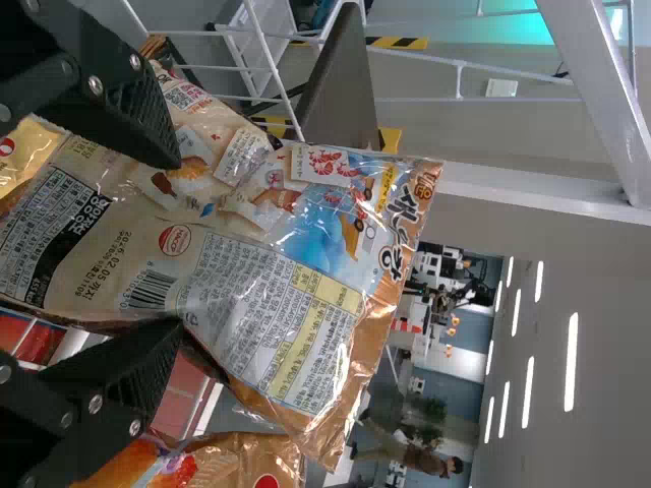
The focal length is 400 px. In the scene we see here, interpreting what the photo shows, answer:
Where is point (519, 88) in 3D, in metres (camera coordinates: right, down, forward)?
(0.742, -0.601, 1.560)

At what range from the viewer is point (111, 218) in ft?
0.55

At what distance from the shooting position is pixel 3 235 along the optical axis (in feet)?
0.54

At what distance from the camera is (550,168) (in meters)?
1.51

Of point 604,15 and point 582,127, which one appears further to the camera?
point 582,127

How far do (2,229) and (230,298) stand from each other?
0.10 metres

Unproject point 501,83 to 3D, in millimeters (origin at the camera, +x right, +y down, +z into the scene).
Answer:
(687, -633, 1592)

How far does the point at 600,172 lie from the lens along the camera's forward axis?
1.45 m

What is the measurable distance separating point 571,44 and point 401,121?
64.73 inches

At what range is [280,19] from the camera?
6.208 ft

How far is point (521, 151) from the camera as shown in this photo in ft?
5.04

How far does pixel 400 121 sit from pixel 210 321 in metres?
1.70

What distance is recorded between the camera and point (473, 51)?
5.908ft

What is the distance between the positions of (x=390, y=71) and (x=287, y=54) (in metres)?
0.67

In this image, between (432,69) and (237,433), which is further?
(432,69)

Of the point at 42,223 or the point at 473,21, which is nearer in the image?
the point at 42,223

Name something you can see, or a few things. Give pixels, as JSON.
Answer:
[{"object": "beige bag", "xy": [270, 300]}]

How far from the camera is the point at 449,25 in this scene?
1.85 meters
